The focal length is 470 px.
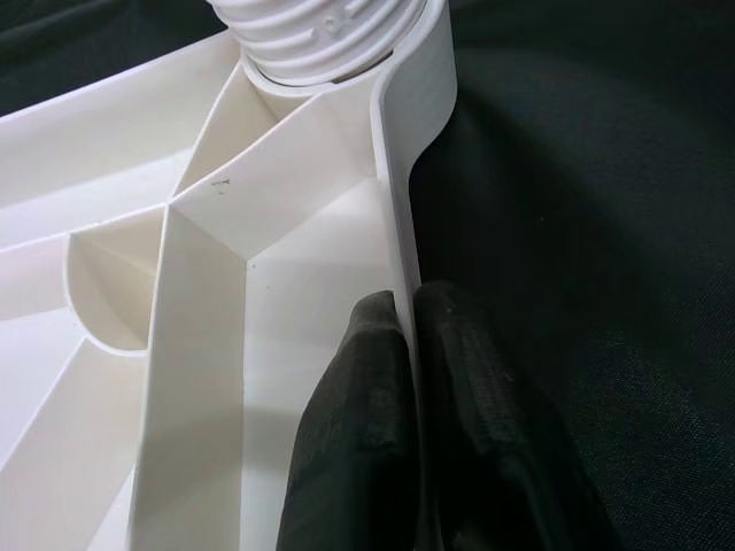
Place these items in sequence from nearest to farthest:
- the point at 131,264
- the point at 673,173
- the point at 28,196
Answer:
1. the point at 673,173
2. the point at 131,264
3. the point at 28,196

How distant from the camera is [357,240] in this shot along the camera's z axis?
145 mm

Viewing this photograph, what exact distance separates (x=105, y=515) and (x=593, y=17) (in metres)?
0.224

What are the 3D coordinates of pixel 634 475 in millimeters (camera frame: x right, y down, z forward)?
(57, 42, 101)

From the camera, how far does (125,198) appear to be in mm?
203

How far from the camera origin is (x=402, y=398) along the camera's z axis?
60mm

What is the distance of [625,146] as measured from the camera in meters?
0.134

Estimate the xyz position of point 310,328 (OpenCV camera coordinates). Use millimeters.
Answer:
(-19, 15, 141)

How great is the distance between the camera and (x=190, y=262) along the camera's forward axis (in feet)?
0.456

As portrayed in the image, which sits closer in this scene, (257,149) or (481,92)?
(257,149)

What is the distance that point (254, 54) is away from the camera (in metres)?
0.122

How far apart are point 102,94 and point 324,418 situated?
17.3cm

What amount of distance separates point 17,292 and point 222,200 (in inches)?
3.92

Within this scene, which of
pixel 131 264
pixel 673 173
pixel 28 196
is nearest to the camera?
pixel 673 173

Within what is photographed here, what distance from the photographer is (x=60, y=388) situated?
5.13 inches

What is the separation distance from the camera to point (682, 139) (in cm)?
12.9

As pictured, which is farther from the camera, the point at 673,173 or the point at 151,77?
the point at 151,77

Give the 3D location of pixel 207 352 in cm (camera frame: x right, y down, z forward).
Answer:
(-4.7, 2.1, 13.3)

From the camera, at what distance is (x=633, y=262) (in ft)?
0.393

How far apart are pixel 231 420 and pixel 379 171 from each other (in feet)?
0.263

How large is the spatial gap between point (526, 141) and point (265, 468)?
124 mm

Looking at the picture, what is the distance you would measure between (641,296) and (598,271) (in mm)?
12
